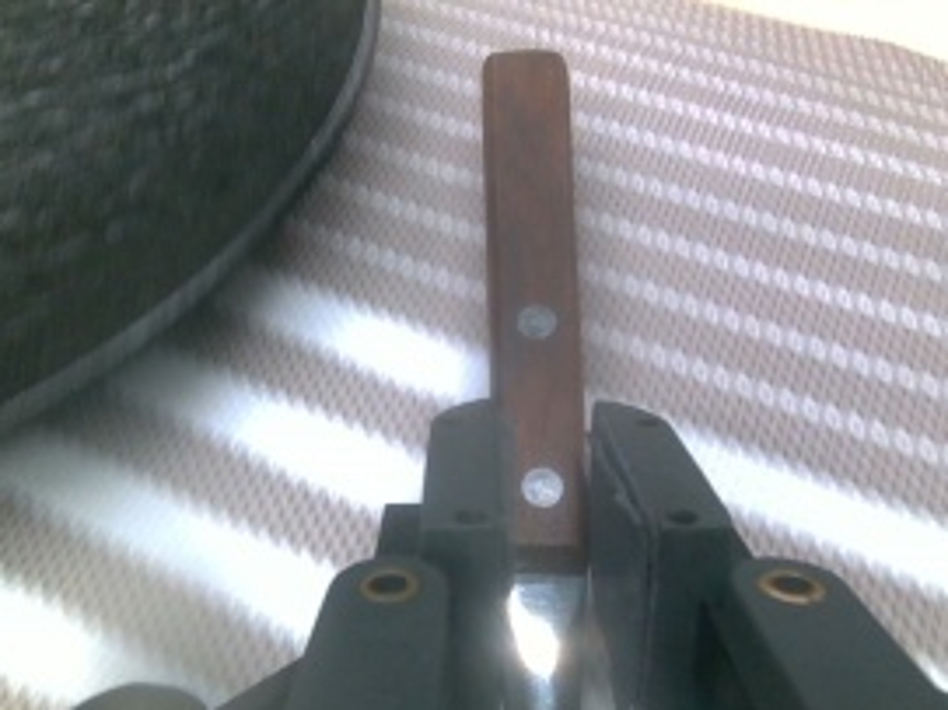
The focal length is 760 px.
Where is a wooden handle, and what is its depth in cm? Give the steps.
Location: (522, 78)
Opposite edges: (490, 314), (577, 311)
Size in the image = sqrt((577 - 490)^2 + (314 - 311)^2) = 87 px
Actual size: about 1.1 cm
Distance from the camera = focal length * actual size / size in the image = 760 * 1.1 / 87 = 9.6 cm
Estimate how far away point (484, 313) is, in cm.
13.6
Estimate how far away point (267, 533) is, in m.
0.116
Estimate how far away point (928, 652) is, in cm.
10.6
